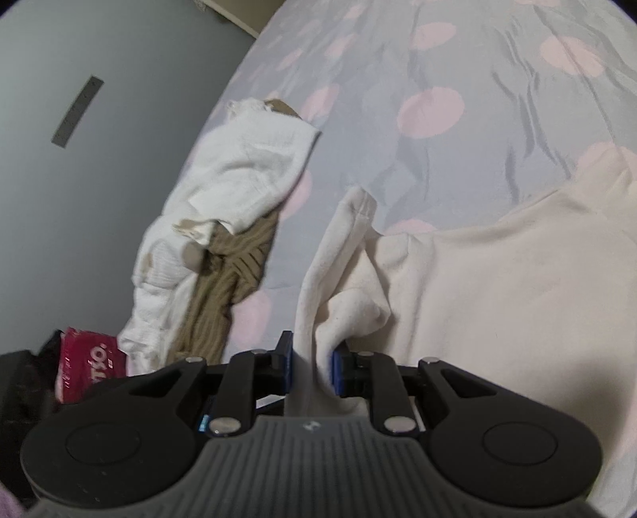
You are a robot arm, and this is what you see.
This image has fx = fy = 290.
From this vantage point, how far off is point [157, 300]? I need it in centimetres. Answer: 41.5 centimetres
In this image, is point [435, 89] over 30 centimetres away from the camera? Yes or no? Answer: no
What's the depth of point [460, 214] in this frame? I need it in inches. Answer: 6.2 inches
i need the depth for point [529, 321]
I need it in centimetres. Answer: 11.3 centimetres
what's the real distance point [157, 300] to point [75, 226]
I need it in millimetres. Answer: 1255 millimetres
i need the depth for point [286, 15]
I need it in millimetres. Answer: 668 millimetres
